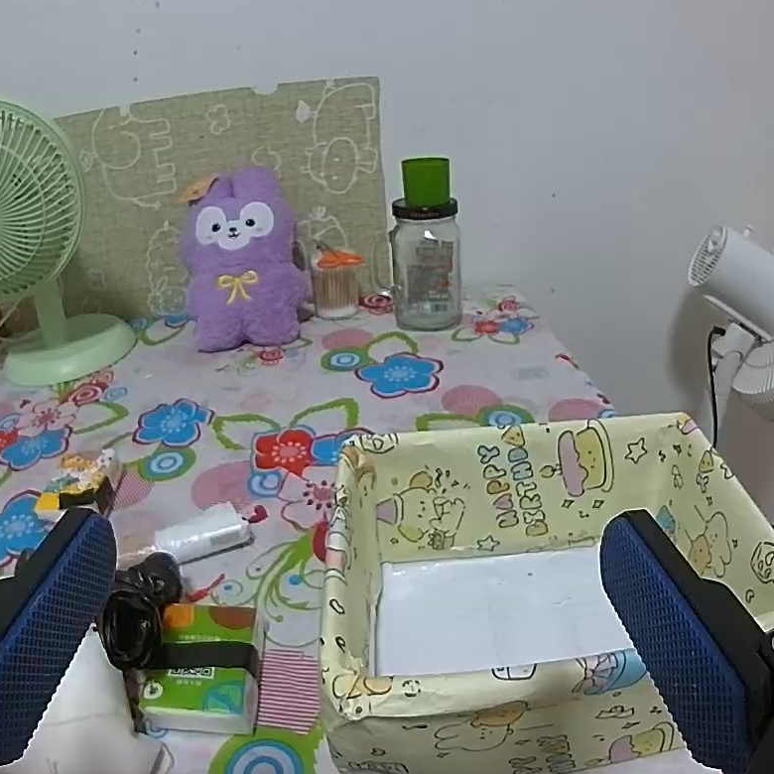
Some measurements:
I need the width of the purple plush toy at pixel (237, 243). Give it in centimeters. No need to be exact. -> 12 centimeters, roughly.
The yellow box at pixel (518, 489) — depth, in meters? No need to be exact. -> Close to 0.32 meters.
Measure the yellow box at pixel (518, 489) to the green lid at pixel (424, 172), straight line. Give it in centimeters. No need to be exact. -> About 40 centimeters apart.
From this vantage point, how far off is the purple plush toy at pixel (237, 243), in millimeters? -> 663 millimeters from the camera.
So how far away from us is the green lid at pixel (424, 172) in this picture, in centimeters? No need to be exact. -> Roughly 62 centimeters from the viewpoint.
